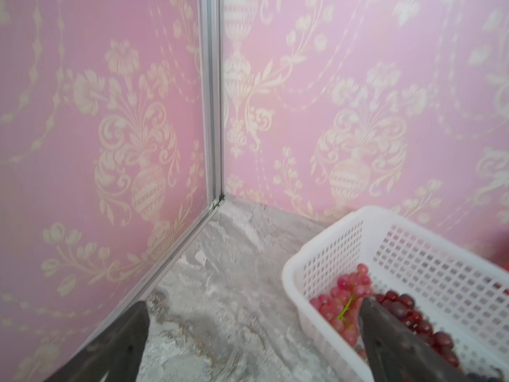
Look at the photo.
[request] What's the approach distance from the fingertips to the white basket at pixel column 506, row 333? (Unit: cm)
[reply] Something like 11.4 centimeters.
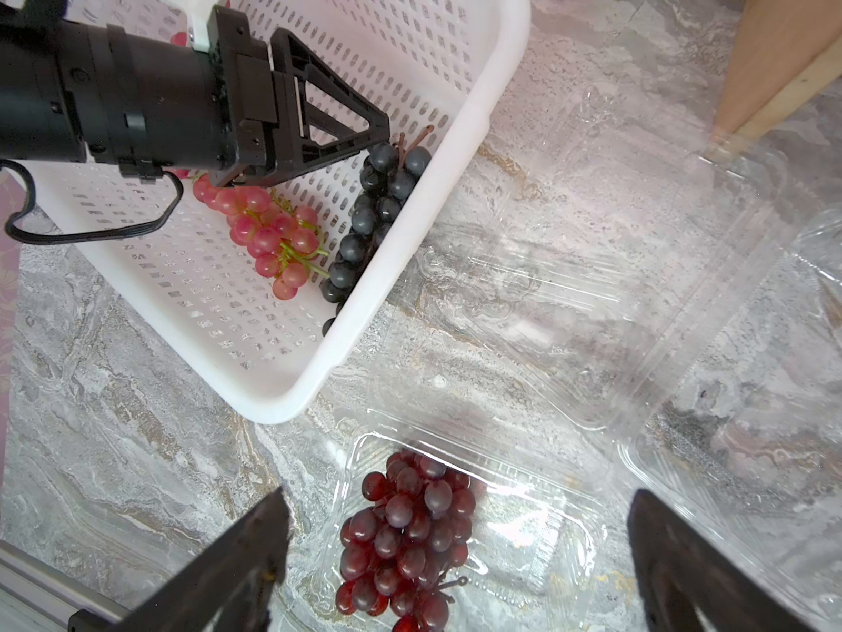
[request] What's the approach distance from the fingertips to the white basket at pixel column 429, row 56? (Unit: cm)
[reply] Something like 24.5 centimeters.
